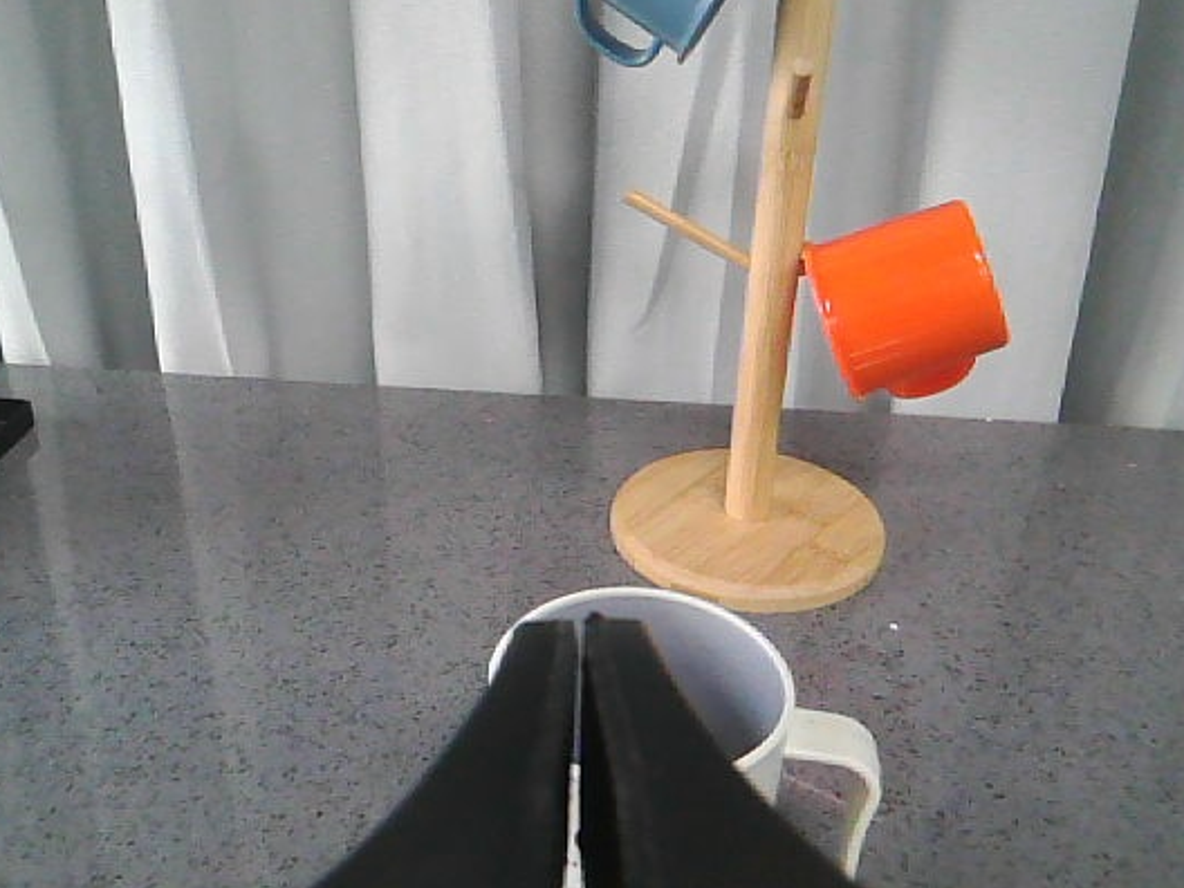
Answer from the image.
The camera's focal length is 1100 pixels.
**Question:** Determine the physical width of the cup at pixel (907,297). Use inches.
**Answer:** 2.6

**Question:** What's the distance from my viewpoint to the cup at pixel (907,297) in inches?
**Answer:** 17.8

